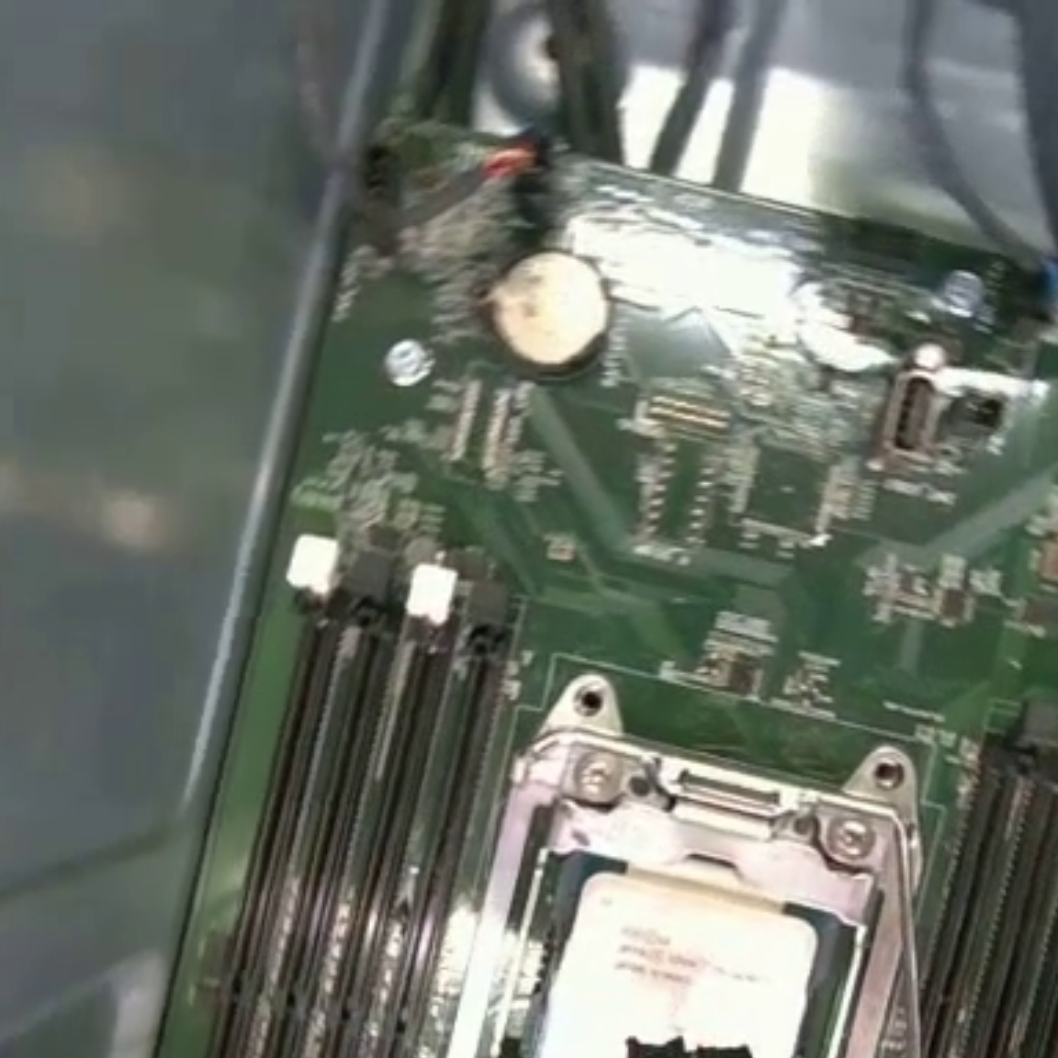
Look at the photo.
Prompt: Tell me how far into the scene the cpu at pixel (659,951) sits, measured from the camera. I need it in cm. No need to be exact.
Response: Around 19 centimetres.

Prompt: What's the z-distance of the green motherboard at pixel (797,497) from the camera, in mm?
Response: Around 200 millimetres.

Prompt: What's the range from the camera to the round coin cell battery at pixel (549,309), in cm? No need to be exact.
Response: Around 19 centimetres.

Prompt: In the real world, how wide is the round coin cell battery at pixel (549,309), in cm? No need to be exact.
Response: Around 2 centimetres.

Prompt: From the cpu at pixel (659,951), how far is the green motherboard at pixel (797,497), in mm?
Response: Around 86 millimetres.

